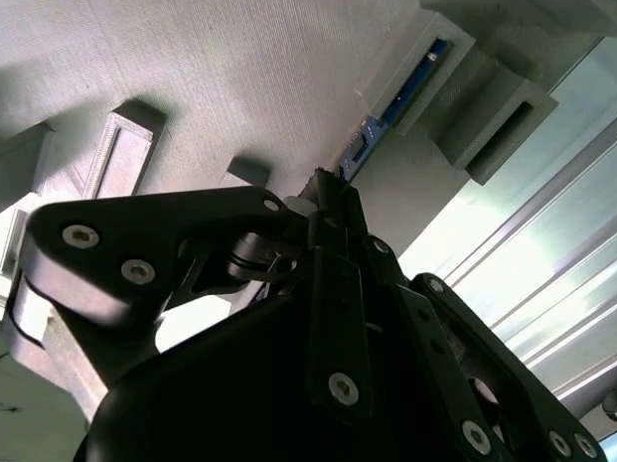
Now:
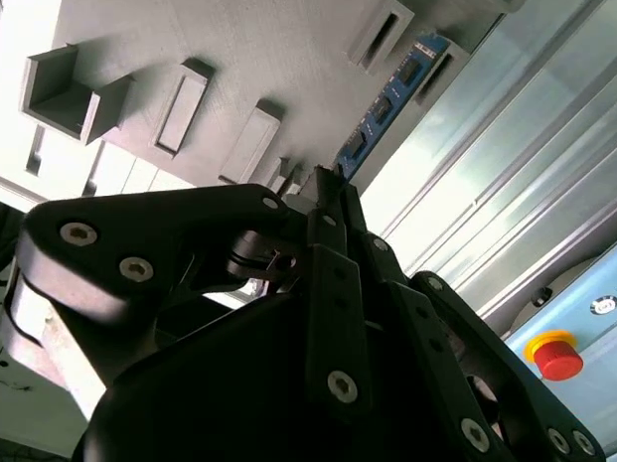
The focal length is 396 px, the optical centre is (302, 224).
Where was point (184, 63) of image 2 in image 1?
[119, 108]
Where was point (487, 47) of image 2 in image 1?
[572, 83]
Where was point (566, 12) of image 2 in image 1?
out of view
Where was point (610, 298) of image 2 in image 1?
out of view
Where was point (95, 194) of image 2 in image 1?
hidden
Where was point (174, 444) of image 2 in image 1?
on the gripper
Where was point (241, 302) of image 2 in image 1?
hidden
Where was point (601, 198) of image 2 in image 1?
out of view
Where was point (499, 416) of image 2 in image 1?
on the gripper
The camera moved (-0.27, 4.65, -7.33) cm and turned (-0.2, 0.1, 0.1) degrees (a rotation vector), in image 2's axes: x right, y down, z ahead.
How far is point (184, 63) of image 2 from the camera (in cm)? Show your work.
Same point in image 1: (119, 108)
Lens distortion: small
With the camera's turn undone = (119, 108) rotated by (0.2, -0.1, -0.1) degrees = (118, 107)
Disparity in x = 118 - 184 = -66 px
Pixels from centre = 118 - 302 = -184 px
Depth = (focal length * move right - pixels from centre * move ahead) / disparity = (396 * (-0.27) - (-184) * (-7.33)) / (-66) = (-106.92 - 1348.72) / (-66) = -1455.64 / (-66) = 22.1 cm
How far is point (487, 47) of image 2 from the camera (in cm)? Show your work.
Same point in image 1: (572, 83)
Lens distortion: small
With the camera's turn undone = (572, 83) rotated by (0.2, -0.1, -0.1) degrees = (571, 81)
Disparity in x = 571 - 487 = 84 px
Pixels from centre = 571 - 302 = 269 px
Depth = (focal length * move right - pixels from centre * move ahead) / disparity = (396 * (-0.27) - 269 * (-7.33)) / 84 = (-106.92 - (-1971.77)) / 84 = 1864.85 / 84 = 22.2 cm
